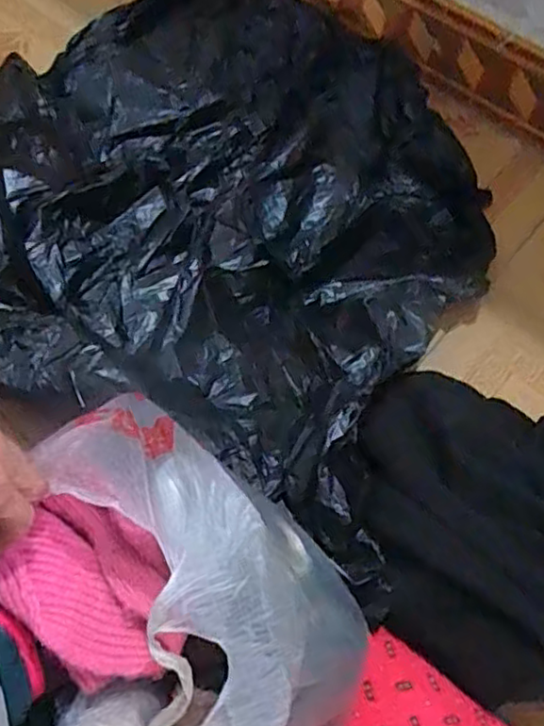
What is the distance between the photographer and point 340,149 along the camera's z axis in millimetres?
783

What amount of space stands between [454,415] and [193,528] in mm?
304

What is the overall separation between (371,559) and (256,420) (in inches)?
7.59

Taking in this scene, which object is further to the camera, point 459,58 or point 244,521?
point 459,58

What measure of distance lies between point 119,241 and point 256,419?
0.269m

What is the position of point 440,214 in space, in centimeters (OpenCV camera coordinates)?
(18.9, -16.8, 72.0)

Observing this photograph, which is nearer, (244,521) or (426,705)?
(244,521)

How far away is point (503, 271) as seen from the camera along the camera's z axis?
0.771m

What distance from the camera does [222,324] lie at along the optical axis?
69.9cm

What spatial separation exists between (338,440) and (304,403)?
0.108 m

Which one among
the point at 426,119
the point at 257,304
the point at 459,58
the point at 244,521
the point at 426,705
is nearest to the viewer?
the point at 244,521

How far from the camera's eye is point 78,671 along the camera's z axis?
354mm

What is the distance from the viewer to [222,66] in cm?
85.1

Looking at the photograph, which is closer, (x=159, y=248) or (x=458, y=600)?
(x=458, y=600)

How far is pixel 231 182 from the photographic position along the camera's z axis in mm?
795

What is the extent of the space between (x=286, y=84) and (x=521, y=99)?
1.017ft

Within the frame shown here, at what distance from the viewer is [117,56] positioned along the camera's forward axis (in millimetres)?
815

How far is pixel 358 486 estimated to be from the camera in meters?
0.547

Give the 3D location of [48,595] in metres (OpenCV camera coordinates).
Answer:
(-0.130, 0.135, 0.366)

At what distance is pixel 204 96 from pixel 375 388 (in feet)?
1.592

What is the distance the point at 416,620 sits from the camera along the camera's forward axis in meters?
0.521

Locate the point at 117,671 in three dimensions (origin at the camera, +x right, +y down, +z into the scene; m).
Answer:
(-0.087, 0.172, 0.356)

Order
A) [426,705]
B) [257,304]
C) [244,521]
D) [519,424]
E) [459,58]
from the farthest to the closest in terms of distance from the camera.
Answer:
[459,58], [257,304], [519,424], [426,705], [244,521]
